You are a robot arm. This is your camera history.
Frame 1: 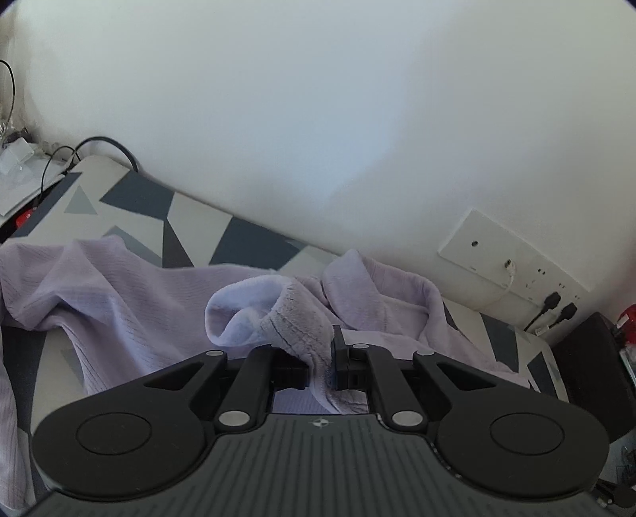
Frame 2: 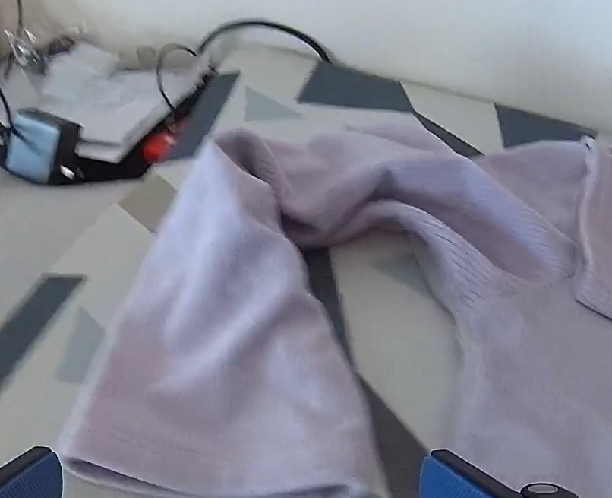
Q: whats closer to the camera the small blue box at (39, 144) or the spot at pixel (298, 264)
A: The spot at pixel (298, 264)
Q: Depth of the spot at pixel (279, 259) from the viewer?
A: Approximately 10.7 inches
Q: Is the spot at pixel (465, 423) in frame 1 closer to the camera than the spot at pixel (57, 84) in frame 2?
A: Yes
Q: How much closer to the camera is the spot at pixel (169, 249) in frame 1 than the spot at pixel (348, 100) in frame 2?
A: 7.7 inches
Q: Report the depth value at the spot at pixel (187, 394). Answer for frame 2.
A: Approximately 9.4 inches
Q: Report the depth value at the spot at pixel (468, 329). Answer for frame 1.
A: Approximately 16.4 inches
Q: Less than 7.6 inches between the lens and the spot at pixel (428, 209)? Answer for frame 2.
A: No
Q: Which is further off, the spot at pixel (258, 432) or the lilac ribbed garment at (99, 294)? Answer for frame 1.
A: The lilac ribbed garment at (99, 294)
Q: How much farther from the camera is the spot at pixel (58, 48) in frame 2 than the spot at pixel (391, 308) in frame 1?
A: 6.8 inches
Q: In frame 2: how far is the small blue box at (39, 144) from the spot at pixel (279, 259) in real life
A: Approximately 10.5 inches
